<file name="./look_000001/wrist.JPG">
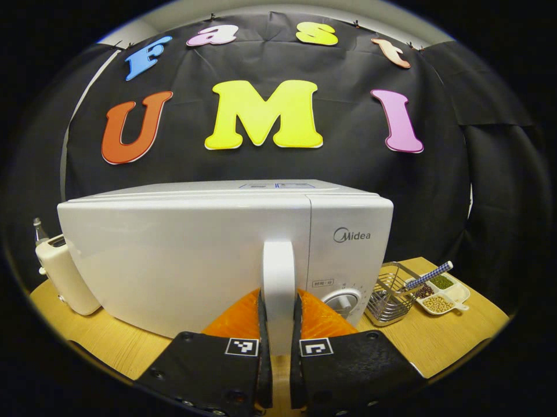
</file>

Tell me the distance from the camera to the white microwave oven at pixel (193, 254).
12.5cm
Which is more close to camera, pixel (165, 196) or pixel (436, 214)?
pixel (165, 196)
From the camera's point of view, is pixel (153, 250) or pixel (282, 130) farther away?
pixel (282, 130)
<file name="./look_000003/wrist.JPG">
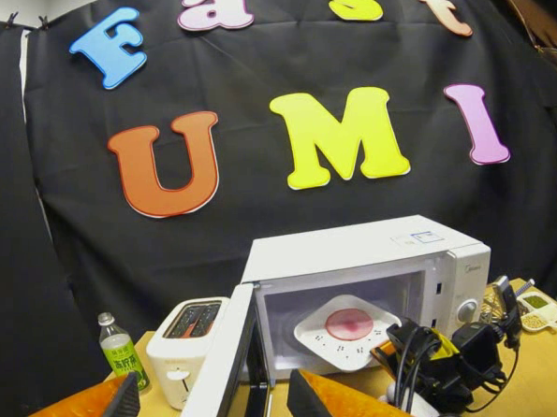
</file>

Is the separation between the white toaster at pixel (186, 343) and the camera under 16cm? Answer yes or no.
no
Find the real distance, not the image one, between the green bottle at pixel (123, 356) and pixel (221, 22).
98.2cm
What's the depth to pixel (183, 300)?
71.9cm
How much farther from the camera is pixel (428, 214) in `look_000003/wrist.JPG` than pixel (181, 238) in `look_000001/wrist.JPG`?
64.3cm
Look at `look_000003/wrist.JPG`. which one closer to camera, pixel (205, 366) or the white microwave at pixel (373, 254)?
pixel (205, 366)
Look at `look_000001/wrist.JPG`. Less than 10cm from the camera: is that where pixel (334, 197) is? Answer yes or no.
no
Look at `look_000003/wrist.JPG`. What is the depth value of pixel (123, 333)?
42.0cm
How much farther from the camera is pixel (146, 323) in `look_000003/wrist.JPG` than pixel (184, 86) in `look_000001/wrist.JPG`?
29.5cm
